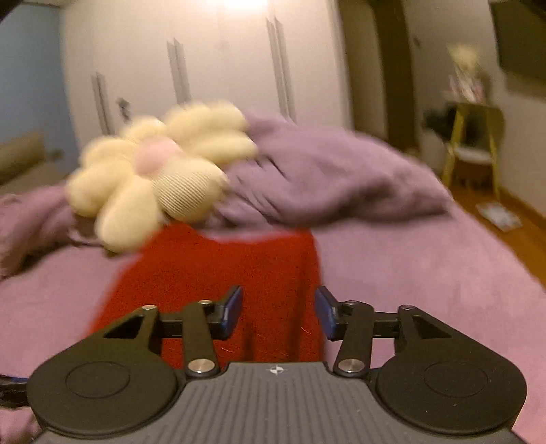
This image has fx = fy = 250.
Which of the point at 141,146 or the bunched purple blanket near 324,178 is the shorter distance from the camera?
I'd say the bunched purple blanket near 324,178.
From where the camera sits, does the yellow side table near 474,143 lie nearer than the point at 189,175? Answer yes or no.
No
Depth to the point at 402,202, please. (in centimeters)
Somewhere near 38.2 centimeters.
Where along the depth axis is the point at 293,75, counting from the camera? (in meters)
About 1.665 meters.
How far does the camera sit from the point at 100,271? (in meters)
I'd say 0.442 meters.
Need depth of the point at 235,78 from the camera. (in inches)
66.0 inches.
